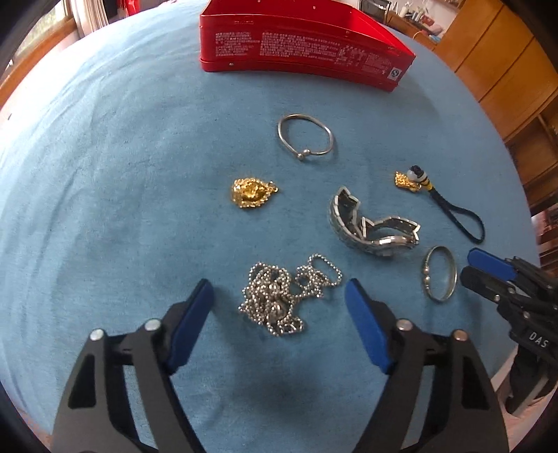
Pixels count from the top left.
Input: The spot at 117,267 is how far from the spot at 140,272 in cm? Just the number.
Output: 2.0
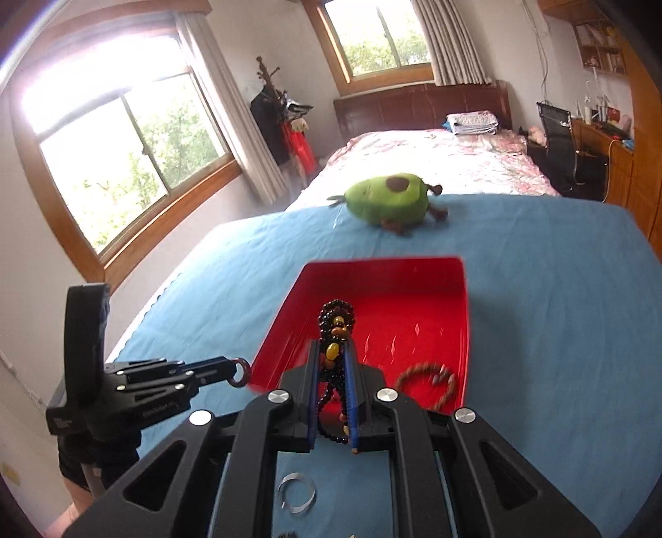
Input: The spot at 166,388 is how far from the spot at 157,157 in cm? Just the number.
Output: 188.3
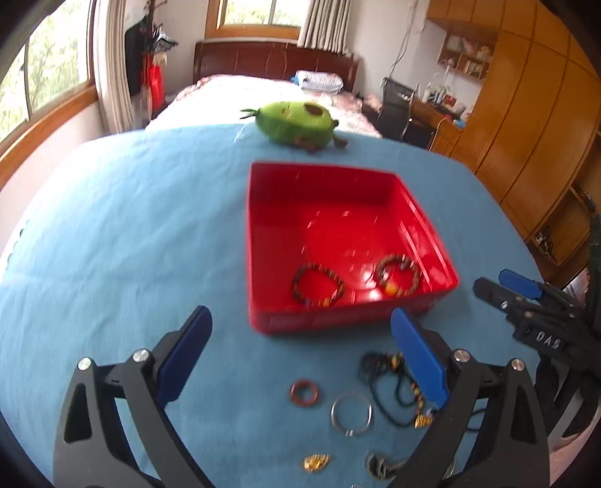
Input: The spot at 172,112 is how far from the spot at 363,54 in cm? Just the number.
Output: 220.1
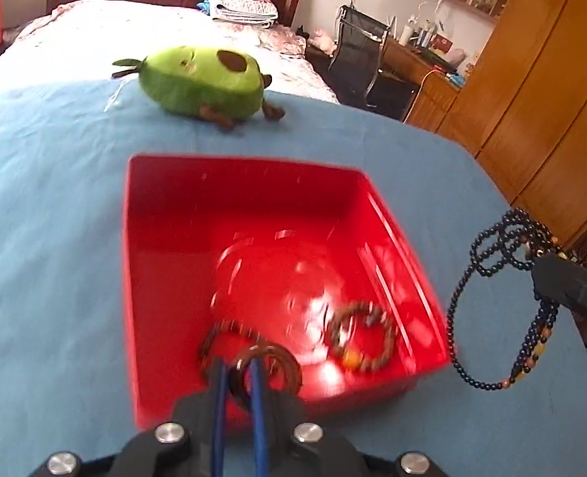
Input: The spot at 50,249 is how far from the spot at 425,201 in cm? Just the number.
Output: 52.8
